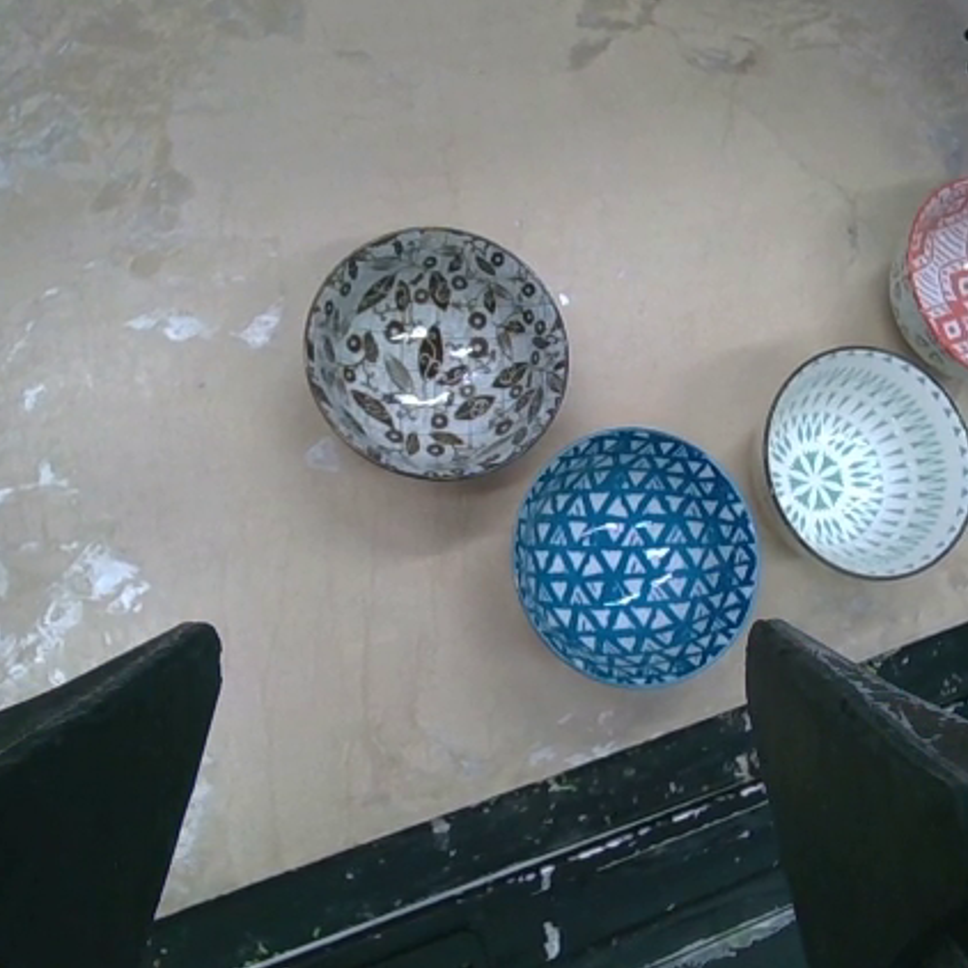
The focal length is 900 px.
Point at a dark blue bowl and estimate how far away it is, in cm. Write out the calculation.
Position in the image: (636, 553)
Endpoints: (635, 427), (635, 687)
Size in the image = 687 - 427 = 260 px
Actual size ~ 11.7 cm
Depth = focal length * actual size / size in the image = 900 * 11.7 / 260 = 40.5 cm
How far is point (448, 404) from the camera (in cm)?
44.2
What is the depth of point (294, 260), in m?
0.448
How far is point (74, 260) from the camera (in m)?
0.423
